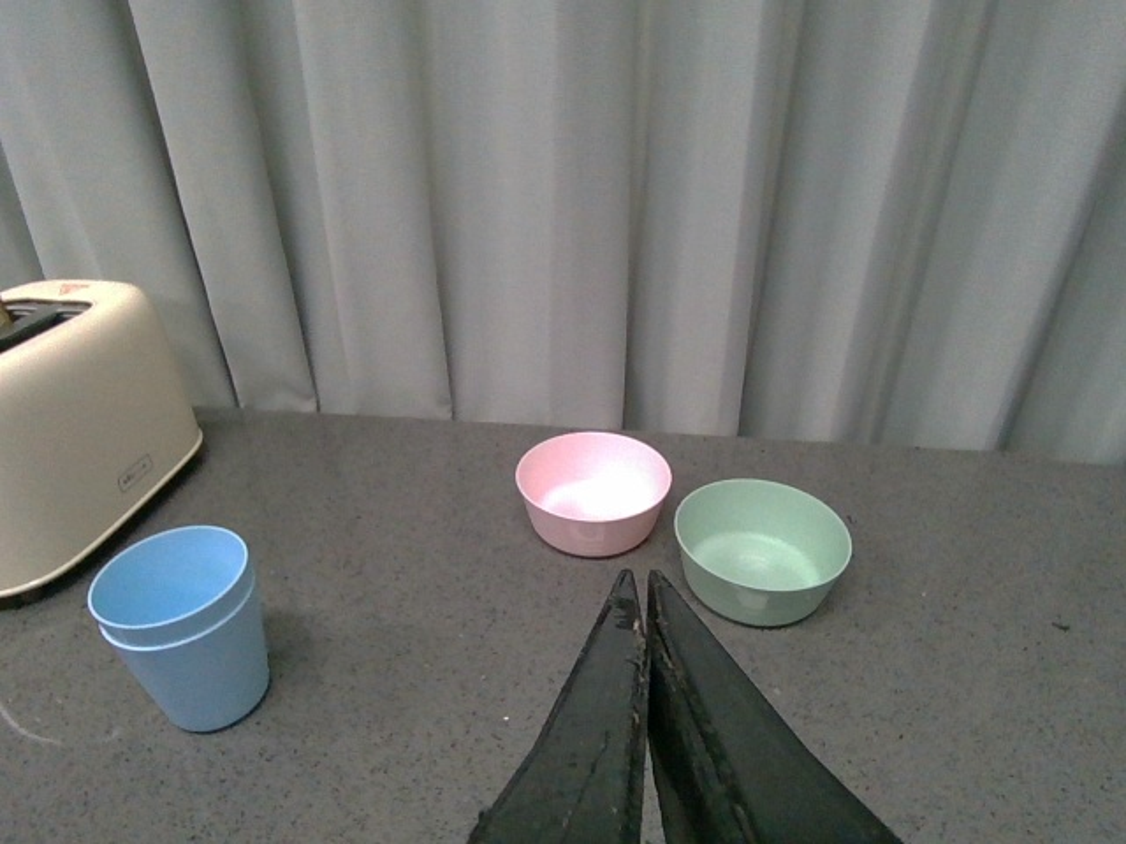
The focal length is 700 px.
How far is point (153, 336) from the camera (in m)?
0.571
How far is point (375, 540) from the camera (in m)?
0.545
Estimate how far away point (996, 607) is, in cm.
47.9
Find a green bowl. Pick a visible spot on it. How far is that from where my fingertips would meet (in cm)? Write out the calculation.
Where the fingertips would meet: pixel (618, 587), depth ≈ 10.0 cm
Green bowl: pixel (764, 545), depth ≈ 53.1 cm
Forward = object depth - fingertip depth = 53.1 - 10.0 = 43.1 cm
Right of the fingertips ≈ 14.4 cm
Down from the fingertips ≈ 6.5 cm
Straight-line distance = √(forward² + right² + down²) = √(43.1² + 14.4² + 6.5²) = 45.9 cm
